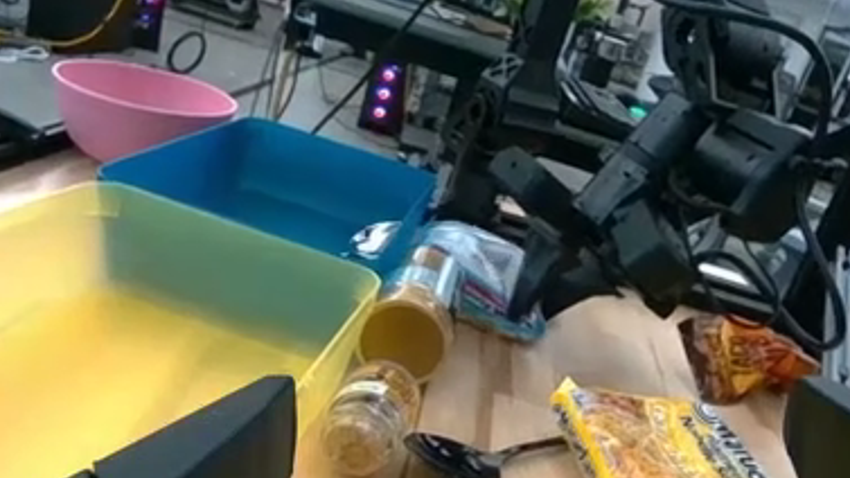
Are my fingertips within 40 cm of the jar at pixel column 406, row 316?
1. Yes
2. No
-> 1. Yes
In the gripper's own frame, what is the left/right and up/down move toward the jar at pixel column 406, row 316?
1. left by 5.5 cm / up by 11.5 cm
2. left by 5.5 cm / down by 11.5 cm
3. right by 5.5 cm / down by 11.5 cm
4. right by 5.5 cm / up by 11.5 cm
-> 2. left by 5.5 cm / down by 11.5 cm
